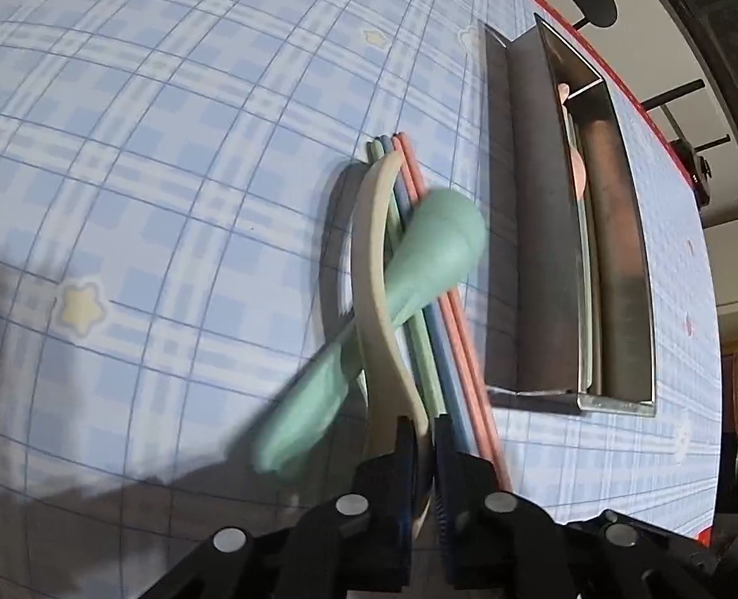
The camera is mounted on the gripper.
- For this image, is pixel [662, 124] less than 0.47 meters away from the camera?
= No.
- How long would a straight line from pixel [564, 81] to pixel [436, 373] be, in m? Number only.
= 0.287
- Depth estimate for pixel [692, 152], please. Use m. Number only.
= 0.935
